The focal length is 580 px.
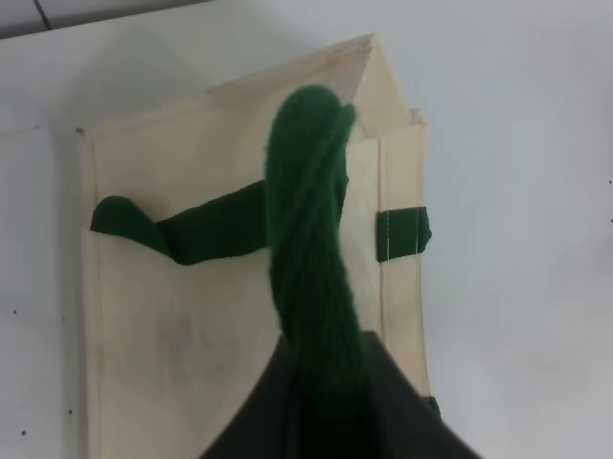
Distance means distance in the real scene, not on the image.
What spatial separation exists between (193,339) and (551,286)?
284 mm

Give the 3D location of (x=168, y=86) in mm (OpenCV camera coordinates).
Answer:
(-116, -118, 470)

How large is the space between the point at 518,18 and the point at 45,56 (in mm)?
392

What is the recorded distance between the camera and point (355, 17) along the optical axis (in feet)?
1.600

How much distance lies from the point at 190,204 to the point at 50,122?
140 millimetres

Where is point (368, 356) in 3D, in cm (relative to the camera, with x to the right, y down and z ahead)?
(1.0, 2.3, 10.6)

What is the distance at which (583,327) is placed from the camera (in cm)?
46.9

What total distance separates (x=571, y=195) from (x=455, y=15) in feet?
0.590

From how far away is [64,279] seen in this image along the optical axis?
44.0 centimetres

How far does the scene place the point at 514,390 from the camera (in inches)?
17.83

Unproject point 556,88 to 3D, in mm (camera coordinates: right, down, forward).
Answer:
(209, -123, 499)

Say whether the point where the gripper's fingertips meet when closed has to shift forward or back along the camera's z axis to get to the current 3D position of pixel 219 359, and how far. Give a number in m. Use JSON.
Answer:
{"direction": "forward", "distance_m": 0.275}

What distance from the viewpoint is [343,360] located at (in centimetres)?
9.3

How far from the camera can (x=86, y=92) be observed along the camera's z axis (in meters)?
0.462

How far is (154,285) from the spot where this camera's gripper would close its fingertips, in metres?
0.319

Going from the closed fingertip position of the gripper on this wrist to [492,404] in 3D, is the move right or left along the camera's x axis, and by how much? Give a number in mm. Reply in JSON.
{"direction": "right", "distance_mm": 135}

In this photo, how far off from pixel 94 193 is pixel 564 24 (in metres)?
0.419

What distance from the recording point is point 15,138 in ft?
1.476

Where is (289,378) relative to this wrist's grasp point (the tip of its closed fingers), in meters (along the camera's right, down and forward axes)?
(-0.007, -0.005, -0.025)

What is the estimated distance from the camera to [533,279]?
0.470 metres

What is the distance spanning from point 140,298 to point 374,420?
36.1 cm

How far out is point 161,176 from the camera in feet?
1.393
